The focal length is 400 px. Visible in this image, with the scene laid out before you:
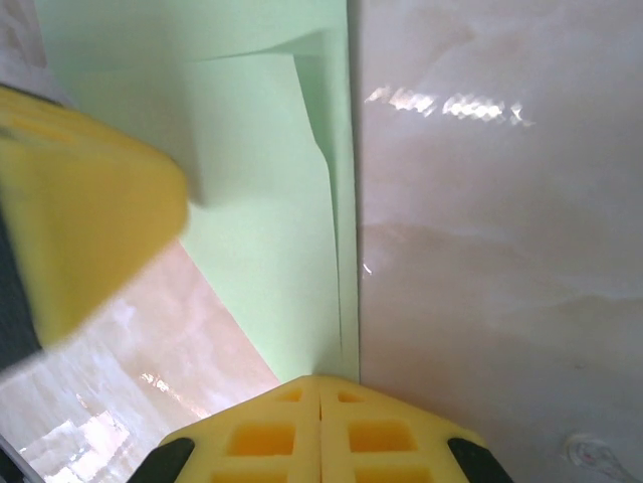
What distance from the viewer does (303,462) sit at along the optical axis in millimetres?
57

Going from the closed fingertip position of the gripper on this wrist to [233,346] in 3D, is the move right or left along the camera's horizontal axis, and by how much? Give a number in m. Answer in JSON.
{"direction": "left", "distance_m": 0.024}

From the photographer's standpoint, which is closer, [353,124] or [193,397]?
[353,124]

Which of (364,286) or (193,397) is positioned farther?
(193,397)

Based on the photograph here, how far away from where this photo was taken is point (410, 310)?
73 mm

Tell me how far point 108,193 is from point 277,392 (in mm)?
49

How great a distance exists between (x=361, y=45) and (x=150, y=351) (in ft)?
0.373

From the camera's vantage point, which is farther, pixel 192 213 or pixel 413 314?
pixel 192 213

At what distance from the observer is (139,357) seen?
0.136 m

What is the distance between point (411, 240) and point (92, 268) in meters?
0.054

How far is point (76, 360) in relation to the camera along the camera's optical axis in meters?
0.167

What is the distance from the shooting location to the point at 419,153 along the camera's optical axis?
0.207 feet

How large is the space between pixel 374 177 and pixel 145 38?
0.205ft

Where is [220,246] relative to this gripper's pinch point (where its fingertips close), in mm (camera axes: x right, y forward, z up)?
(-25, 2, 35)

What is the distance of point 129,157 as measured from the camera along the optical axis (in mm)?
75

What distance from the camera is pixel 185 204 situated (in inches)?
3.57

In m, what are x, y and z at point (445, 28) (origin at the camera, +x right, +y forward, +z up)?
(0.018, 0.056, 0.031)

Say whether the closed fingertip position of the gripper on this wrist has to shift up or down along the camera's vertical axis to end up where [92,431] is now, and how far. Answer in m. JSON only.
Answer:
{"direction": "down", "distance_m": 0.051}

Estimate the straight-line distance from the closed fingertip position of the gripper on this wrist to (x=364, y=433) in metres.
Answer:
0.024

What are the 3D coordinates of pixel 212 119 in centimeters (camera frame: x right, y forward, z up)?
(-2.3, 8.4, 2.7)

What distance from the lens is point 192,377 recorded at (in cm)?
12.1

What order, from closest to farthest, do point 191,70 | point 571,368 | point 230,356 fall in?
point 571,368
point 191,70
point 230,356

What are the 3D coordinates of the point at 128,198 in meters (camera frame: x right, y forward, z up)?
(-0.035, 0.072, 0.009)

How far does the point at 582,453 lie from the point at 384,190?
5.4 cm

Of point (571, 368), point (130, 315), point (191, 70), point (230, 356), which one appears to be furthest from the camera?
point (130, 315)

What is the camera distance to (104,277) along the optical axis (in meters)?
0.068

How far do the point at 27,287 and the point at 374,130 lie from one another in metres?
0.057
